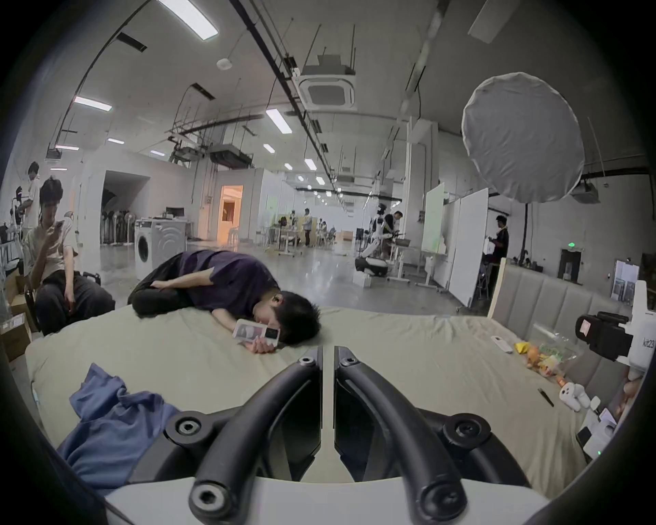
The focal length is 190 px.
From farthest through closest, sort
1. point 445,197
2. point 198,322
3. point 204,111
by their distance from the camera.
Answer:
point 204,111 > point 445,197 > point 198,322

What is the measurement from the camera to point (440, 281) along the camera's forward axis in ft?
11.742

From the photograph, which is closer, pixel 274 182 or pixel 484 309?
pixel 484 309

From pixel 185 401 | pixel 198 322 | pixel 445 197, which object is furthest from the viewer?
pixel 445 197

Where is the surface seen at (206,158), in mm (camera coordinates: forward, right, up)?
(5840, -4691, 4031)

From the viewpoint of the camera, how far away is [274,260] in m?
4.684

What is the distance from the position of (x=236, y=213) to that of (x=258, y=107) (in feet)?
13.158

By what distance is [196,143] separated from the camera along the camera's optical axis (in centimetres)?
499.7

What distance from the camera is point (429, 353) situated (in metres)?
0.612

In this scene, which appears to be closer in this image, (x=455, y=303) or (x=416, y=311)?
(x=416, y=311)

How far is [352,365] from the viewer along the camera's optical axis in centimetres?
8.4

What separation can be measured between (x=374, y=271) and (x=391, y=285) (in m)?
0.594

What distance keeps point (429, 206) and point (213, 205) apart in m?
7.500

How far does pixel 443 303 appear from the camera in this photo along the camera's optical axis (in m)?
2.681

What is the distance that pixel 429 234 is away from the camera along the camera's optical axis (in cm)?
388.2

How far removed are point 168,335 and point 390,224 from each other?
14.211 feet

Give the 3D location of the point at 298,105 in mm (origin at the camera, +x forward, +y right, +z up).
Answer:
(3647, -719, 3790)

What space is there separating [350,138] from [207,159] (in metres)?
5.523

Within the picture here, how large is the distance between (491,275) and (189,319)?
4.677 metres

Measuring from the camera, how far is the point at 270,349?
56.7cm

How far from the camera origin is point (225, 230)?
6857mm

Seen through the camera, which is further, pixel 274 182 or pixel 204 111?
pixel 274 182

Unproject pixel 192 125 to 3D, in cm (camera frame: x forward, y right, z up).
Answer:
(453.7, -473.3, 480.4)
